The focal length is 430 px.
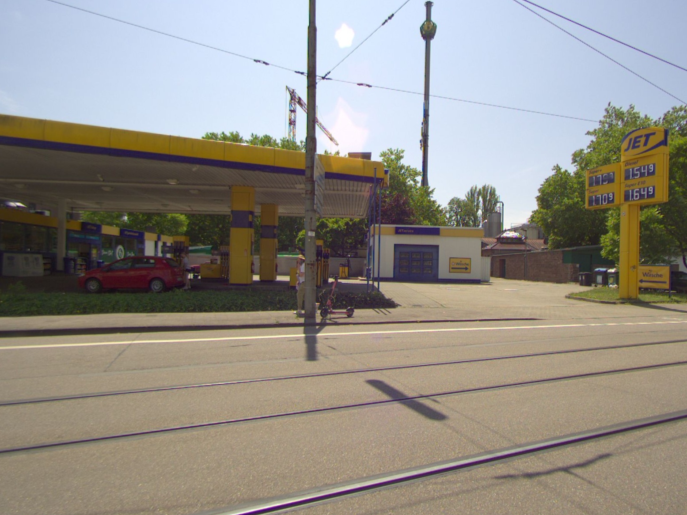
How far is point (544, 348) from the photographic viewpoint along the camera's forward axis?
7.89m

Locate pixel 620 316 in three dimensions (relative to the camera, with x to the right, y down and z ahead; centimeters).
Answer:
(934, 192, 1408)

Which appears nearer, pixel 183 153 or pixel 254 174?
pixel 183 153

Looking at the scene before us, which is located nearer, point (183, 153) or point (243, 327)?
point (243, 327)

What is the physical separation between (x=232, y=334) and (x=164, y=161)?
10384mm

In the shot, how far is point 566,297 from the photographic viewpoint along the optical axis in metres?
21.1

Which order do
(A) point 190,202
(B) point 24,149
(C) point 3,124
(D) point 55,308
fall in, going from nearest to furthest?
(D) point 55,308
(C) point 3,124
(B) point 24,149
(A) point 190,202

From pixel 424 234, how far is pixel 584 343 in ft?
91.4

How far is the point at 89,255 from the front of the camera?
32.7 meters

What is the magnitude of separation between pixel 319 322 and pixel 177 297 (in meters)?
4.94

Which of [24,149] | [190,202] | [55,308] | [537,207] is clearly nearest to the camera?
[55,308]

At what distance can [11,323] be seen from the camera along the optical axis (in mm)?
9760

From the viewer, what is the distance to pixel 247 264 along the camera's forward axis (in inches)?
816

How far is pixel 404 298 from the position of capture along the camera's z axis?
59.4ft

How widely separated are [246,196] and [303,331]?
12.5 meters

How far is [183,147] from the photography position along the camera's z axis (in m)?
15.7

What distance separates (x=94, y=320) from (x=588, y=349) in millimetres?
10533

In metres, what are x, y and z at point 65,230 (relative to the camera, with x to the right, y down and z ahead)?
(-18.20, -1.67, 29.89)

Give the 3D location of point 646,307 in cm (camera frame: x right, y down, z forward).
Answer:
(1281, 202, 1756)

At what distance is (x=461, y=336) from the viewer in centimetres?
885

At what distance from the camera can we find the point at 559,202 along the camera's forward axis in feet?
136

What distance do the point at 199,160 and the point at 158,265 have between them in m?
5.00

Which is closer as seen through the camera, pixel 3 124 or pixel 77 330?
pixel 77 330
